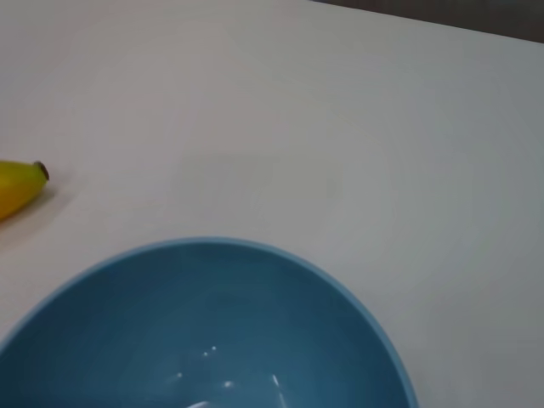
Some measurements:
Which lies at a shorter distance from the camera: the bowl at (195,331) or the spot at (147,214)? Answer: The bowl at (195,331), it seems.
